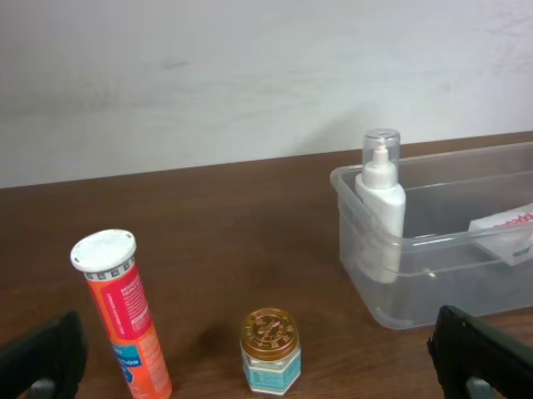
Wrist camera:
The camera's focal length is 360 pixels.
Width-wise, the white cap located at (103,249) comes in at 3.4cm.
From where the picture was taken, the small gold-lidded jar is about 24.6cm away.
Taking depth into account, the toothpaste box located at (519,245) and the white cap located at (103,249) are 27.7cm apart.
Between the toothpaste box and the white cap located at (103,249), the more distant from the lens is the toothpaste box.
